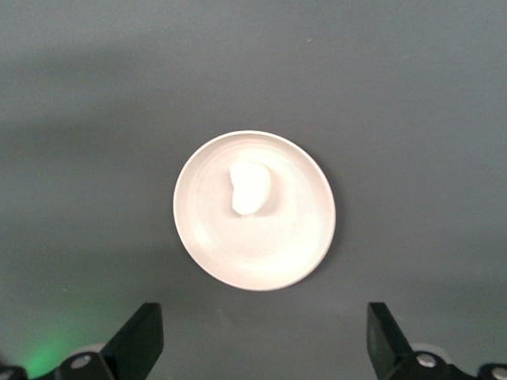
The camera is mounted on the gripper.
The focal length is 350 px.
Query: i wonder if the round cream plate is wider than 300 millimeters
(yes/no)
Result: No.
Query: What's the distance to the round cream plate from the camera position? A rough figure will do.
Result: About 436 millimeters.
